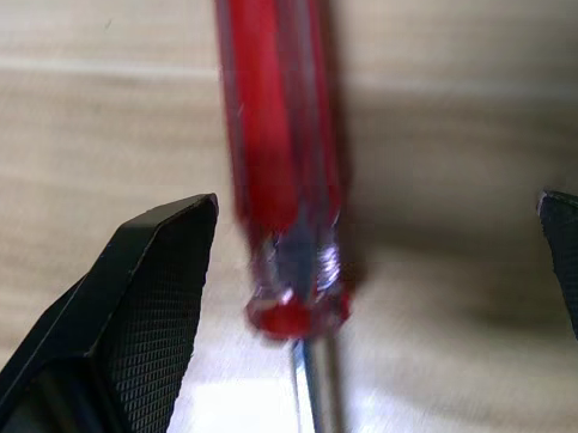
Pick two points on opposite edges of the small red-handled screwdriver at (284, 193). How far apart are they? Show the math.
Real span: about 2.4 cm
Edge pixels: (235, 199), (340, 187)
Span in the image = sqrt((340 - 235)^2 + (199 - 187)^2) = 106 px
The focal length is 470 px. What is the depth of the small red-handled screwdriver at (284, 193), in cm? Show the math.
Distance = focal length * real span / span in the image = 470 * 2.4 / 106 = 10.6 cm
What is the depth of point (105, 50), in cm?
13.4
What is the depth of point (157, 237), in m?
0.074
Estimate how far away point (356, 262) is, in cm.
11.3
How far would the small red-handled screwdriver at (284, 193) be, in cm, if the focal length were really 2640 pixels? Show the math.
Distance = focal length * real span / span in the image = 2640 * 2.4 / 106 = 59.8 cm
